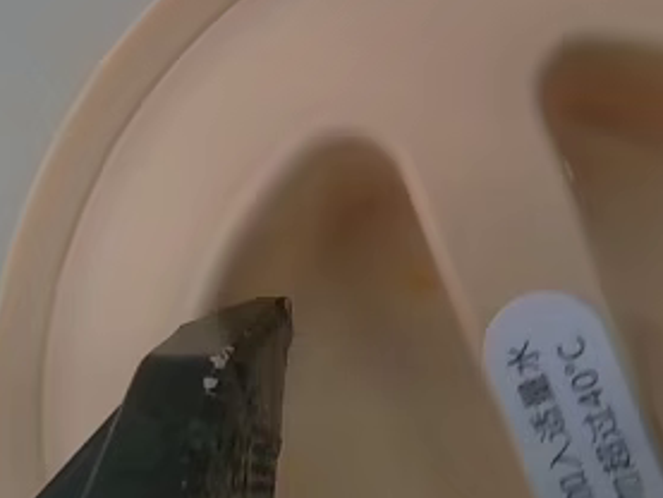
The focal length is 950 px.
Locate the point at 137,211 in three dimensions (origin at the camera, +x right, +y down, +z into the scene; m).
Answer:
(-0.021, -0.004, 0.106)

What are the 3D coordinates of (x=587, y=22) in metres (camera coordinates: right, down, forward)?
(0.026, -0.023, 0.095)

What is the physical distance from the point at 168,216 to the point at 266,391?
0.022 meters

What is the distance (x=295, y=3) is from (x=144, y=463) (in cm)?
5.5

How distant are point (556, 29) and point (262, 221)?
0.120 ft

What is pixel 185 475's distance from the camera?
7.0cm

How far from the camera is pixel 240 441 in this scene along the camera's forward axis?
87 mm

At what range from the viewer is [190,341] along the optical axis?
0.320 ft

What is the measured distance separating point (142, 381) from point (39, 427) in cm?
2.8

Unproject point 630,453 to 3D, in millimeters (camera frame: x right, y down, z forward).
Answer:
(27, 18, 83)

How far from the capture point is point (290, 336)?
10.3 centimetres

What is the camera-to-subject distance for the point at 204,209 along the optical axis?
0.333 feet

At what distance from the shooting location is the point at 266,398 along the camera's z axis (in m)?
0.101

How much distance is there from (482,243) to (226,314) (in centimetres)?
3.0

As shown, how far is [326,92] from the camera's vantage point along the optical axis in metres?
0.099

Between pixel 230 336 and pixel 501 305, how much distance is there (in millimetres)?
29

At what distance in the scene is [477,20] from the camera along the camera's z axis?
0.319 ft

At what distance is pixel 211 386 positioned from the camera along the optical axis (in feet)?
0.281
